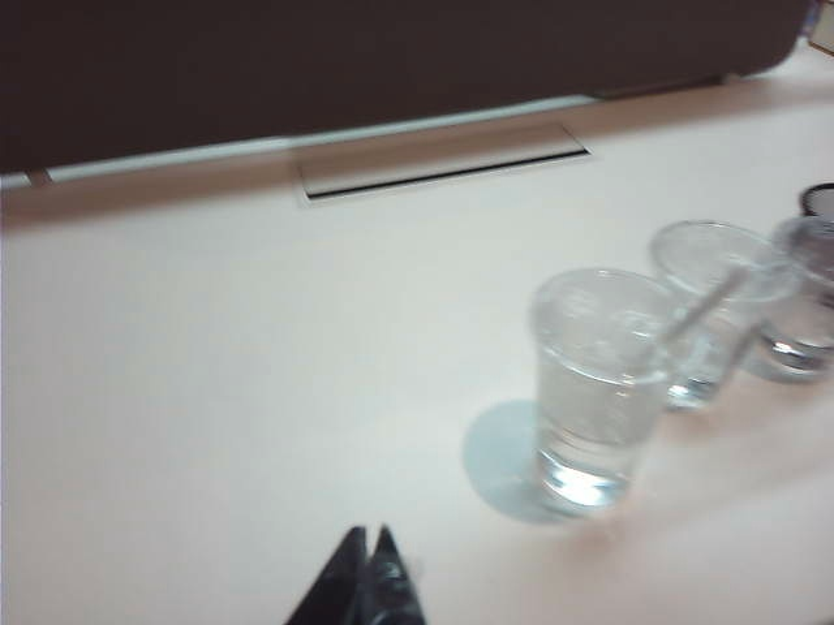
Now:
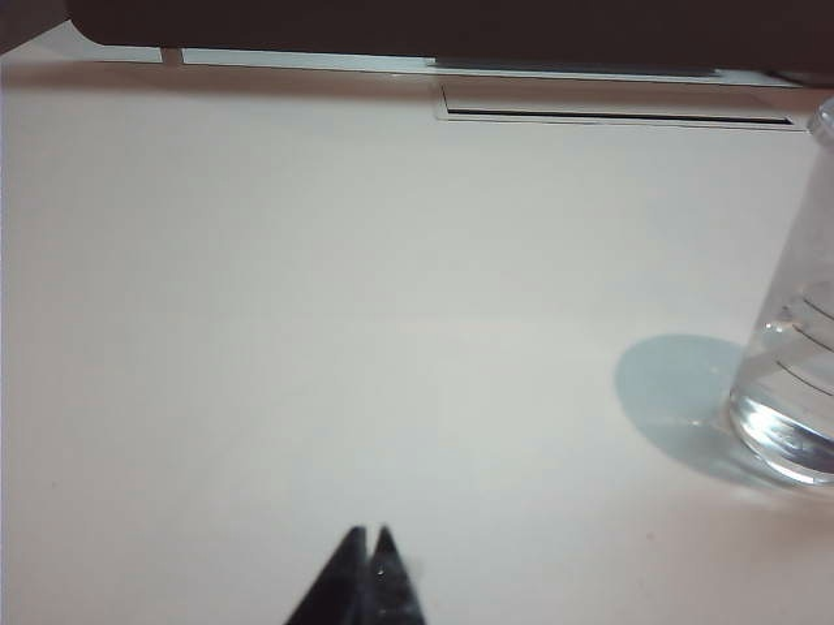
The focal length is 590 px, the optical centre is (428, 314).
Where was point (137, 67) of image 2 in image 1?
[5, 197]
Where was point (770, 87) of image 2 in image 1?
[575, 108]
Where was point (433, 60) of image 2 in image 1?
[284, 136]
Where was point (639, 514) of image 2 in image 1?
[481, 562]
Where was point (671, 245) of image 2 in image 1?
[497, 314]
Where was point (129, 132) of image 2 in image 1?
[24, 285]
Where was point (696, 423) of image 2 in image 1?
[517, 479]
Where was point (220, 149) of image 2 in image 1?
[114, 288]
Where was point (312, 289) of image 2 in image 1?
[228, 427]
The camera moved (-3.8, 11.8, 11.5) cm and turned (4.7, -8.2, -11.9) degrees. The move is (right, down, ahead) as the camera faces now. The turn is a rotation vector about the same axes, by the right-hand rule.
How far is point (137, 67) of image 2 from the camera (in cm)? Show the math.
Same point in image 1: (5, 197)
Lens distortion: small
With the camera's turn undone = (5, 197) rotated by (-4.7, 8.2, 11.9) degrees = (151, 186)
Disparity in y = 186 - 67 = 119 px
Pixels from centre = 186 - 314 = -128 px
Depth = (focal length × move down - pixels from centre × move ahead) / disparity = (590 × 11.8 - (-128) × 11.5) / 119 = (6962 - (-1472)) / 119 = 8434 / 119 = 70.9 cm
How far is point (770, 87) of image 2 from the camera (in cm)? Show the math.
Same point in image 1: (575, 108)
Lens distortion: small
With the camera's turn undone = (575, 108) rotated by (-4.7, 8.2, 11.9) degrees = (700, 196)
Disparity in y = 196 - 87 = 109 px
Pixels from centre = 196 - 314 = -118 px
Depth = (focal length × move down - pixels from centre × move ahead) / disparity = (590 × 11.8 - (-118) × 11.5) / 109 = (6962 - (-1357)) / 109 = 8319 / 109 = 76.3 cm
